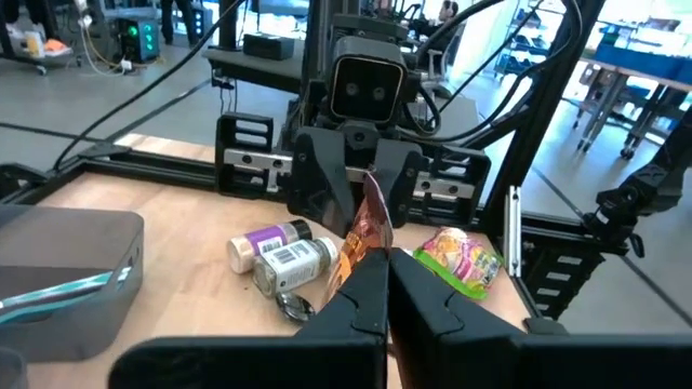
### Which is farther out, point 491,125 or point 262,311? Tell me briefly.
From the camera's viewpoint, the farther of point 491,125 and point 262,311 is point 491,125.

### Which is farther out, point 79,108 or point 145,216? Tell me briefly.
From the camera's viewpoint, the farther of point 79,108 and point 145,216 is point 79,108.

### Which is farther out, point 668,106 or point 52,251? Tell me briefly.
From the camera's viewpoint, the farther of point 668,106 and point 52,251 is point 668,106.

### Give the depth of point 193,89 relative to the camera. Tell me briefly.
From the viewpoint of this photo, point 193,89 is 142.1 in away.

